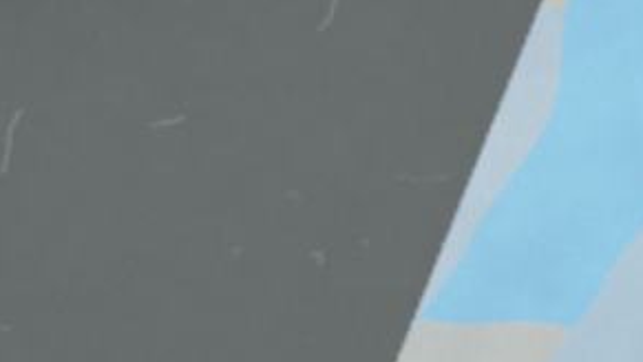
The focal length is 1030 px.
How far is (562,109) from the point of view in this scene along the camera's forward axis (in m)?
0.305

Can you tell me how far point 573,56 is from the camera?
30.1 centimetres

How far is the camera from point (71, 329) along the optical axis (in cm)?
29.9

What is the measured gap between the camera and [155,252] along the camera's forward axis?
296 mm
